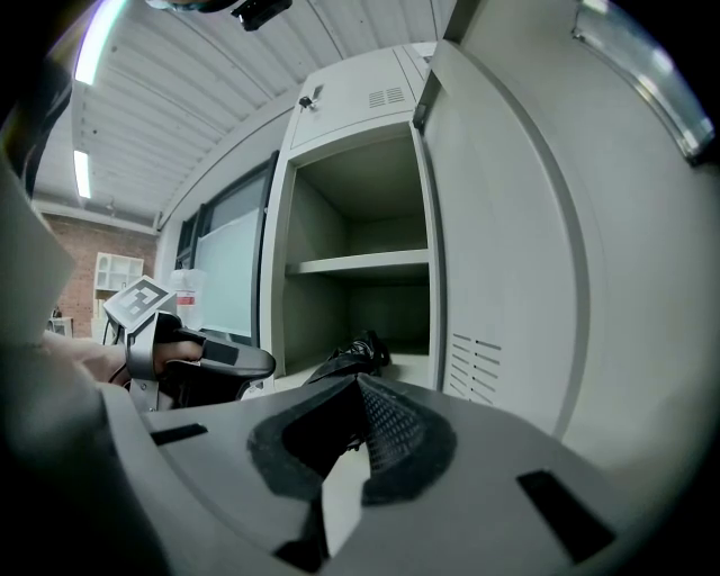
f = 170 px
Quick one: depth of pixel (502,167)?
Roughly 79 mm
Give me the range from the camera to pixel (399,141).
Roughly 243 mm
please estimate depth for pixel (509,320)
Roughly 88 mm
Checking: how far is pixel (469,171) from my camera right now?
Roughly 120 mm
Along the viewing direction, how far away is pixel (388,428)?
Roughly 72 mm
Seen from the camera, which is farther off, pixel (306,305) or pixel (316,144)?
Pixel (306,305)
